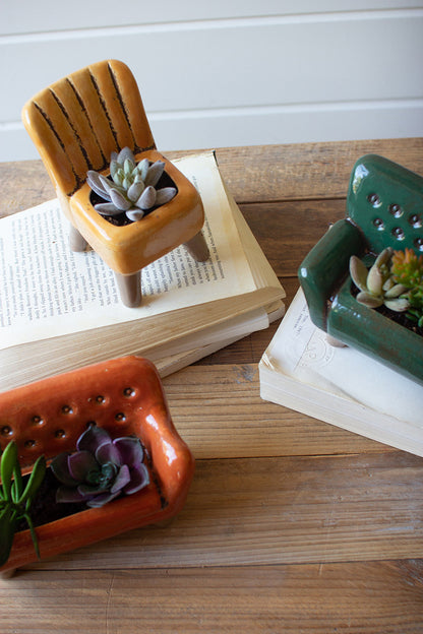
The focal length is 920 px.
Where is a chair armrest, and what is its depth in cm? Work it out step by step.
Pixel: (328, 267)
Endpoints: (311, 320), (348, 220)
Size in the image = √((348 − 311)² + (320 − 220)²) = 107 px
Real size ≈ 6.2 cm
Distance from the camera = focal length × real size / size in the image = 920 × 6.2 / 107 = 53.3 cm
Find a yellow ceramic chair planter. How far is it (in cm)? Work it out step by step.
Pixel: (89, 145)
Endpoints: (65, 78), (140, 300)
Size in the image = √((140 − 65)² + (300 − 78)²) = 234 px
Real size ≈ 14.7 cm
Distance from the camera = focal length × real size / size in the image = 920 × 14.7 / 234 = 57.8 cm
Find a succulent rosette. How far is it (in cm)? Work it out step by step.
Pixel: (100, 468)
Endpoints: (58, 480), (143, 456)
Size in the image = √((143 − 58)² + (480 − 456)²) = 88 px
Real size ≈ 4.9 cm
Distance from the camera = focal length × real size / size in the image = 920 × 4.9 / 88 = 51.2 cm
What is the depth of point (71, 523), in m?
0.49
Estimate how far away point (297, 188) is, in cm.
70.5
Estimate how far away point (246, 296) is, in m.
0.61
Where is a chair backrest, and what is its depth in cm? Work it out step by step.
Pixel: (86, 122)
Endpoints: (43, 160), (135, 81)
Size in the image = √((135 − 43)² + (160 − 81)²) = 121 px
Real size ≈ 7.7 cm
Distance from the camera = focal length × real size / size in the image = 920 × 7.7 / 121 = 58.5 cm
